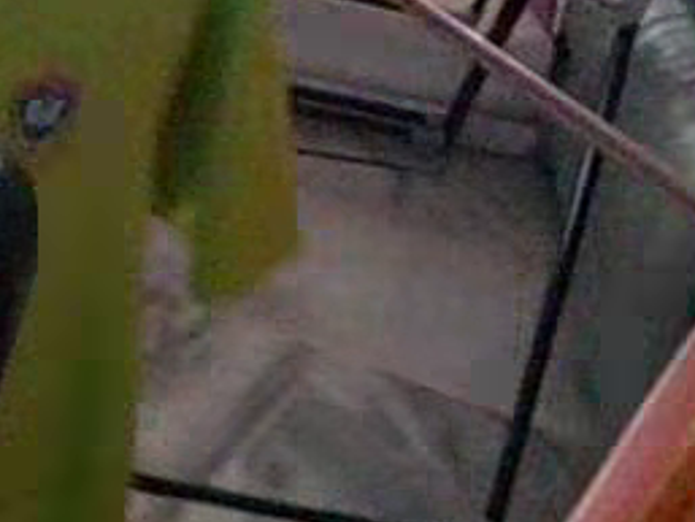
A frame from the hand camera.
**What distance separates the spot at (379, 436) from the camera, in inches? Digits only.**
45.8

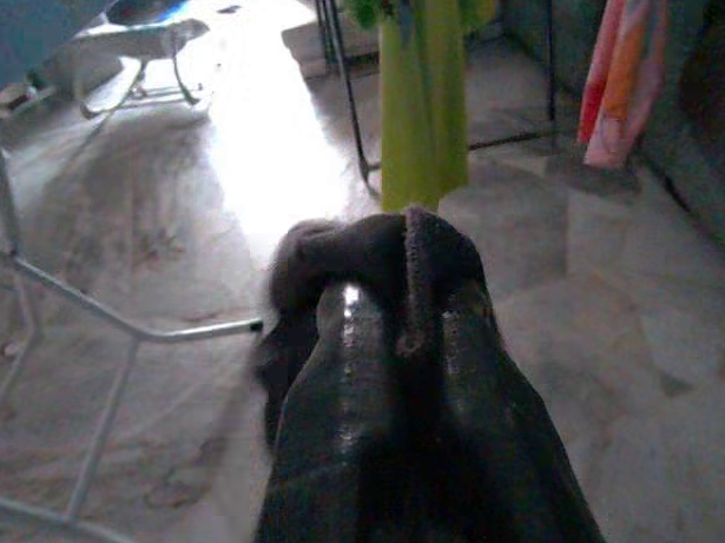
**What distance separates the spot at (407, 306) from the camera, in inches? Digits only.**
3.0

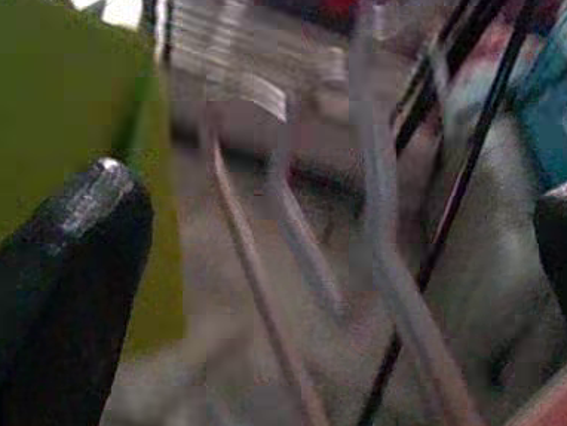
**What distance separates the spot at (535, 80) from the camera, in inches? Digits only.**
42.1

